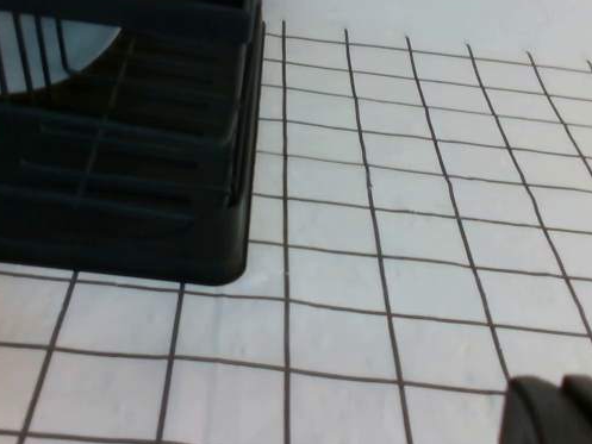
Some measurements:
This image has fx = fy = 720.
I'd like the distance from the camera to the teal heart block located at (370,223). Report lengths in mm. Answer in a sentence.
I can't tell, because I don't see any teal heart block.
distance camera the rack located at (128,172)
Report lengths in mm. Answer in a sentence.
The range from the camera to the rack located at (128,172) is 388 millimetres.
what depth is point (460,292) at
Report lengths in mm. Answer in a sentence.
Along the camera's viewing axis, point (460,292) is 398 millimetres out.
